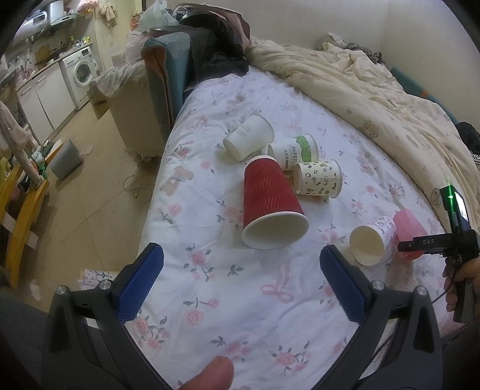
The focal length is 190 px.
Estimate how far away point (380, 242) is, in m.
0.205
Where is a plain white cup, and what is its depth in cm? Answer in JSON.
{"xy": [254, 134], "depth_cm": 32.5}
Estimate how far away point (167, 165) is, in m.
0.335
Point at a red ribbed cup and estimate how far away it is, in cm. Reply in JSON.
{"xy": [275, 221], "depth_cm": 21.8}
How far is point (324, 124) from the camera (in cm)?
48.0
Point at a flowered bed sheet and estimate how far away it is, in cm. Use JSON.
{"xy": [267, 310], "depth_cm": 20.3}
